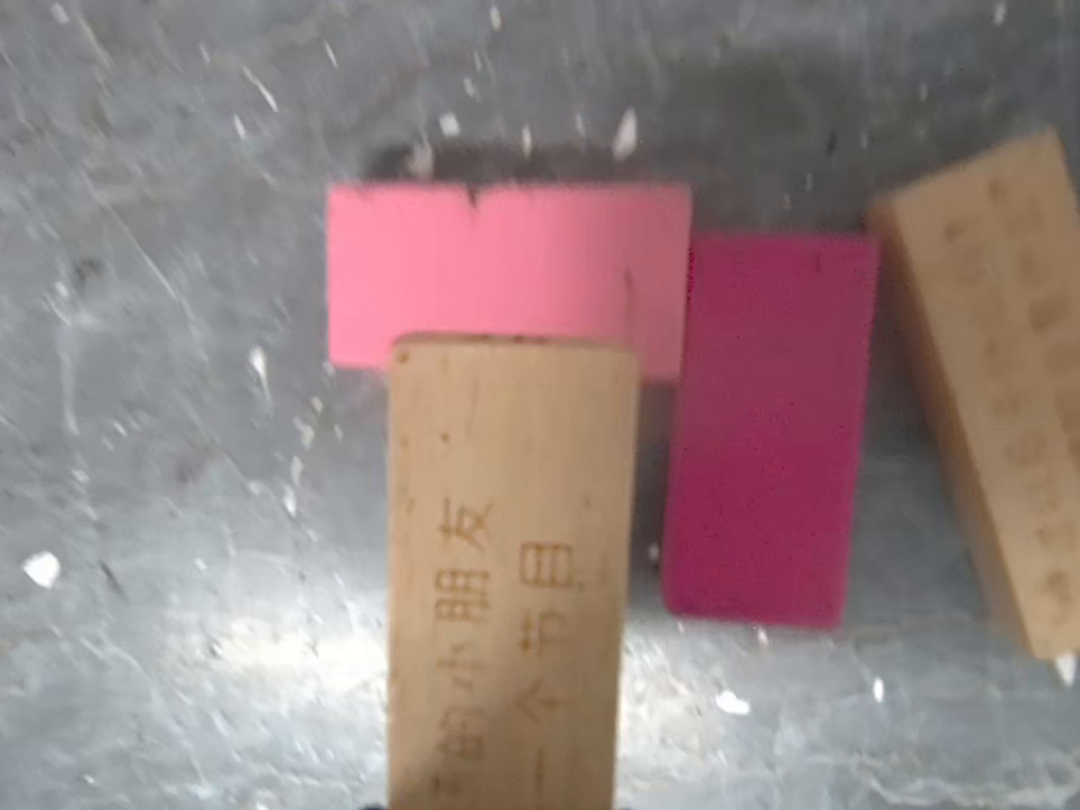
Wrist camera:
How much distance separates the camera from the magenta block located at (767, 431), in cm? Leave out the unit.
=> 12.3
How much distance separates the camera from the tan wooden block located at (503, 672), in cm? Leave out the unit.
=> 7.7
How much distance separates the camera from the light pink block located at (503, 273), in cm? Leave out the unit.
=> 12.5
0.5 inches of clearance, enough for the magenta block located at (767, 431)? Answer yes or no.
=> no
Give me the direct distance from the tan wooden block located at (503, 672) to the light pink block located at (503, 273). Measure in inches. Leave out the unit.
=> 2.6
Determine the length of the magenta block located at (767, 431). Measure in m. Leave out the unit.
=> 0.060
